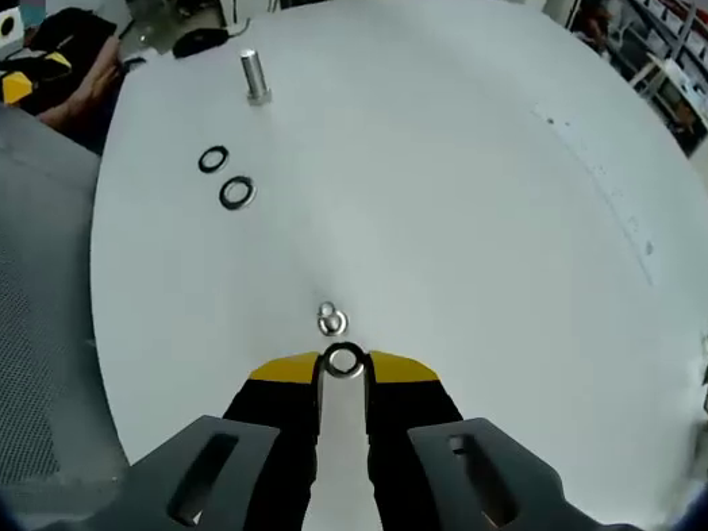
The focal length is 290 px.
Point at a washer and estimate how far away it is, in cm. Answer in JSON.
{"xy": [241, 180], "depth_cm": 26.3}
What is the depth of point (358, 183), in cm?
25.6
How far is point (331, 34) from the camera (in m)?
0.400
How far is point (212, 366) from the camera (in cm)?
18.7
